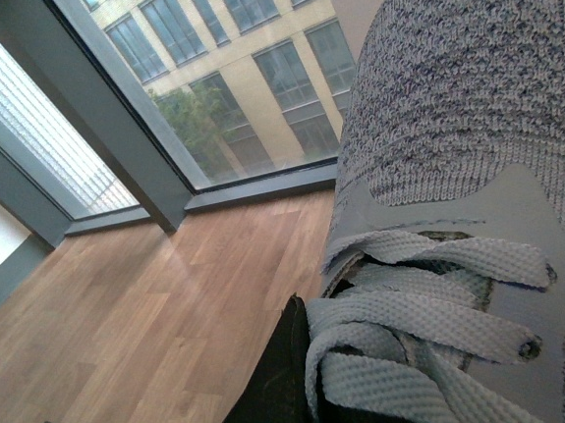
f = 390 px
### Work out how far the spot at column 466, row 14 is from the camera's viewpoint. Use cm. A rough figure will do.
Roughly 10 centimeters

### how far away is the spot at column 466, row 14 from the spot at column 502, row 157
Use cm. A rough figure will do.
Roughly 4 centimeters

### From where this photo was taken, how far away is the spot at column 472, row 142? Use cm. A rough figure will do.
Roughly 9 centimeters

